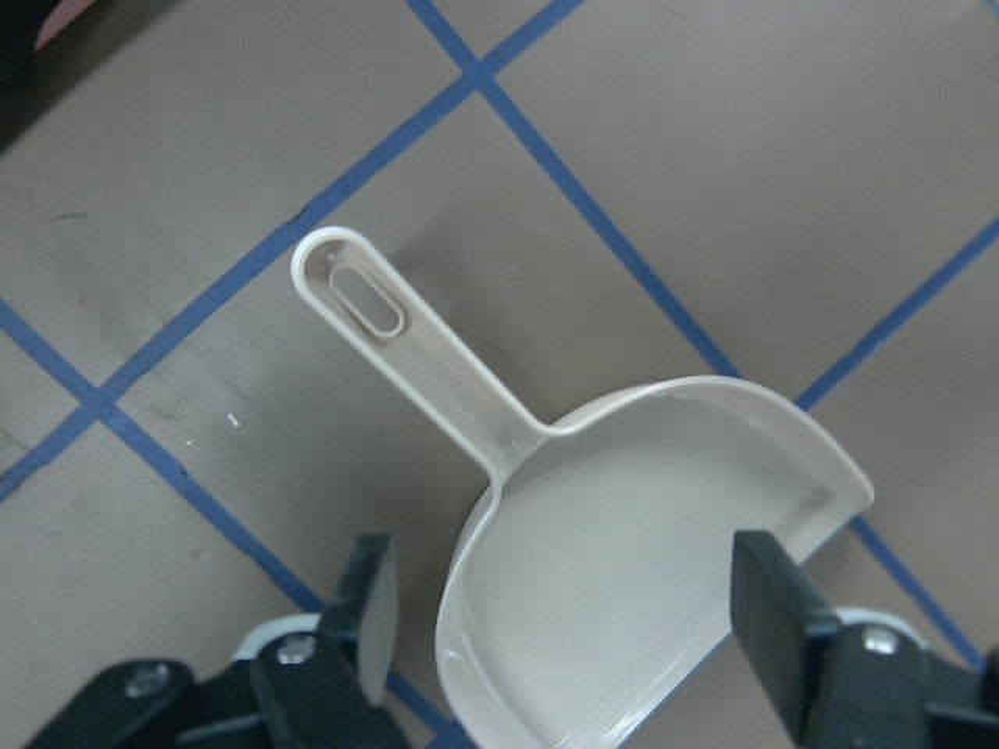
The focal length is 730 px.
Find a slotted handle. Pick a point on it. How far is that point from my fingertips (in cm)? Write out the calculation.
Where the fingertips would meet: at (563, 550), depth ≈ 15.9 cm
Slotted handle: at (345, 280), depth ≈ 35.3 cm
Forward = object depth - fingertip depth = 35.3 - 15.9 = 19.4 cm
Right of the fingertips ≈ -9.1 cm
Down from the fingertips ≈ -8.4 cm
Distance = sqrt(forward^2 + right^2 + down^2) = sqrt(19.4^2 + (-9.1)^2 + (-8.4)^2) = 23.0 cm
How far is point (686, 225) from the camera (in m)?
0.374
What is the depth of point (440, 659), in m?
0.349
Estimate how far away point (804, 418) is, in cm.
36.8
